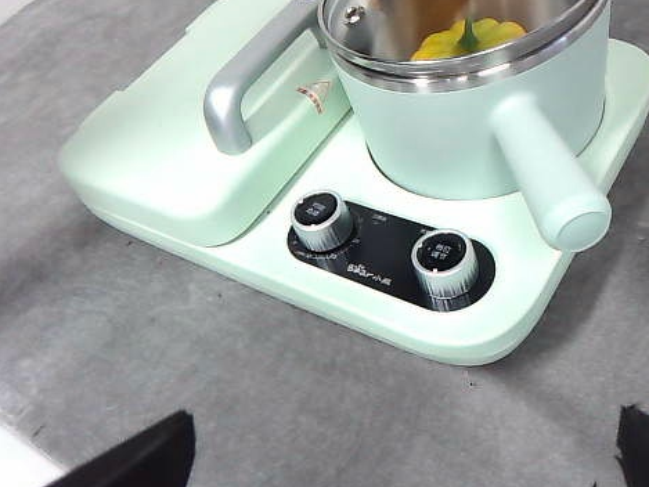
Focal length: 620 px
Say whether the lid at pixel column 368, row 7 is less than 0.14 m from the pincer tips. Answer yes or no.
no

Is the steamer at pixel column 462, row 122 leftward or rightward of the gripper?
right

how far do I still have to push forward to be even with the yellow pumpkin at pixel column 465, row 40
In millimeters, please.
275 mm

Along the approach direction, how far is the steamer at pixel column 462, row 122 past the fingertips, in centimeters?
22.3 cm

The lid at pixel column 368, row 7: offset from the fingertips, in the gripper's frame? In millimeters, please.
left by 22 mm; up by 89 mm; forward by 301 mm

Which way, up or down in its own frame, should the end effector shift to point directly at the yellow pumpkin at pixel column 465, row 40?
up

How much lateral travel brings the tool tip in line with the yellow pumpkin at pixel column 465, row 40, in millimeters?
right by 34 mm

